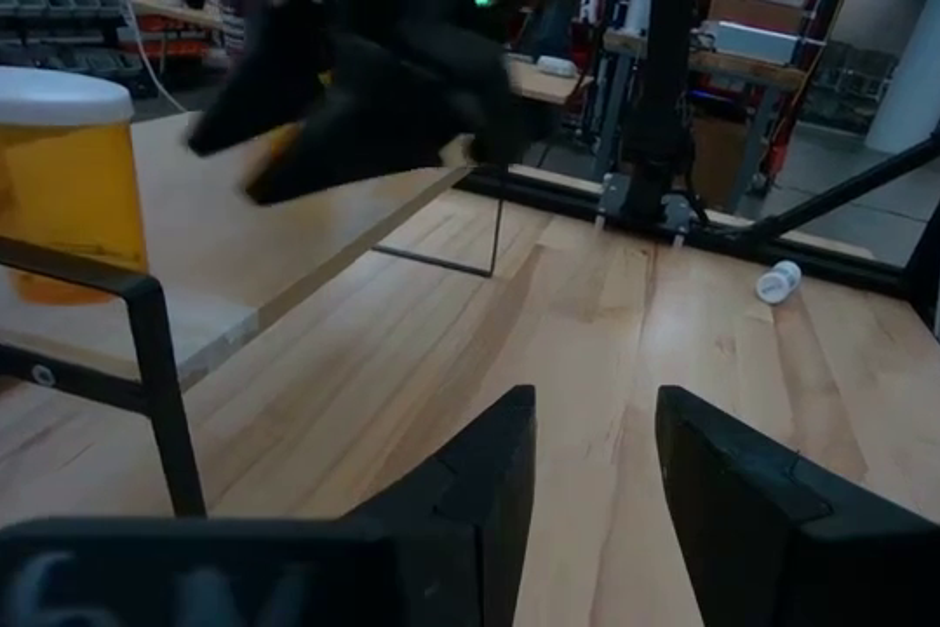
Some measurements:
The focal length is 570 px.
The forward distance from the fingertips along the approach axis to the big yellow bottle is 9cm.
In the camera picture, the vertical way to aim at the white cap near <40, 96> is up.
Aiming the tool tip at the big yellow bottle without moving forward requires 17cm to the left and 4cm up.
With respect to the gripper tips, the lateral displacement of the white cap near <40, 96> is 16cm to the left.
